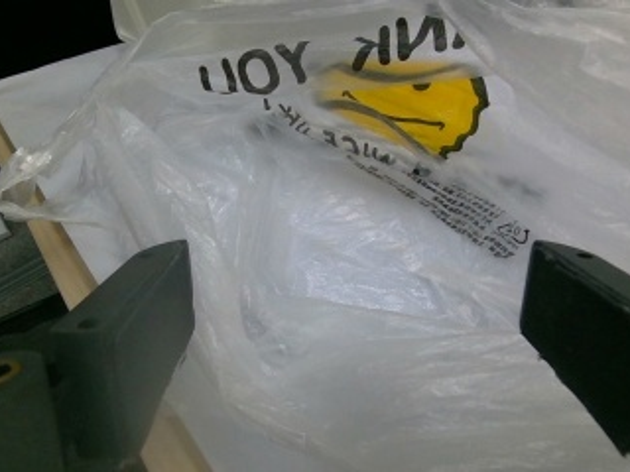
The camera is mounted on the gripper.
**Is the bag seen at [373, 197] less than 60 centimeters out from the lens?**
yes

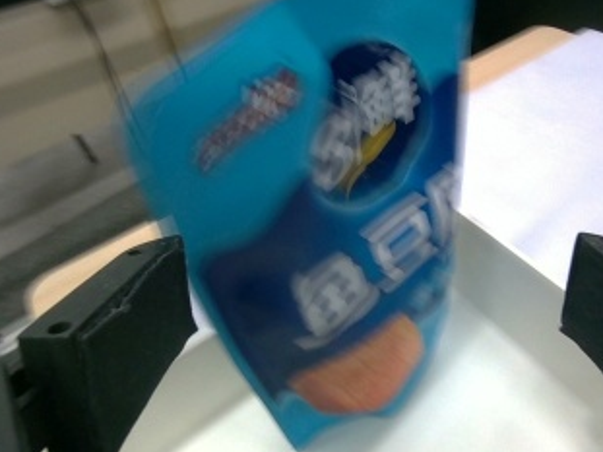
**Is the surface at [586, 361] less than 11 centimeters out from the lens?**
no

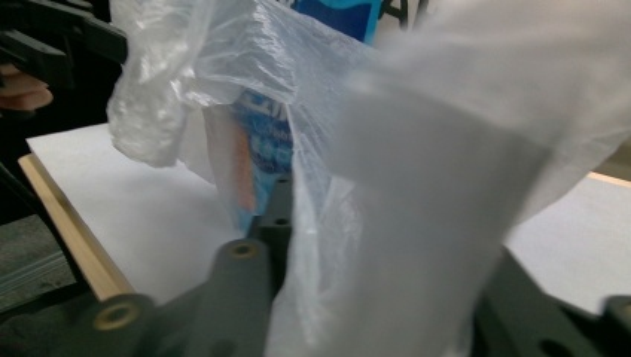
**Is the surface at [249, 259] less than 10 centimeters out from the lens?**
yes

